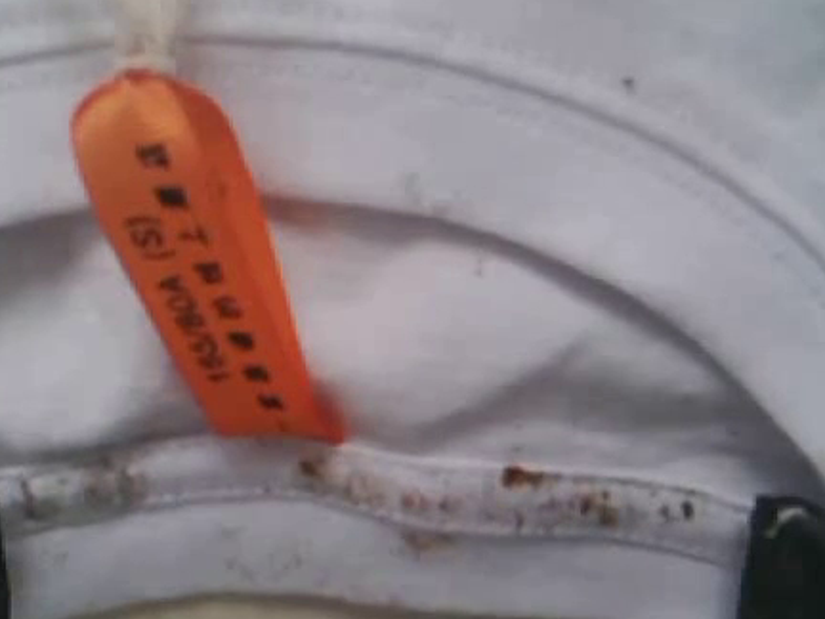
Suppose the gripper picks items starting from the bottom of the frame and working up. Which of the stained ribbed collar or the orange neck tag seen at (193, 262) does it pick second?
the orange neck tag
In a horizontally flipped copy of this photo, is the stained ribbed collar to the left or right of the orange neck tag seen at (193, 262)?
left
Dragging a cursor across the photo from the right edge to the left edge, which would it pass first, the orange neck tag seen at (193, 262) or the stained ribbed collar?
the stained ribbed collar
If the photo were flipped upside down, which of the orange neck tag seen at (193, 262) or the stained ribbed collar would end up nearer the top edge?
the stained ribbed collar
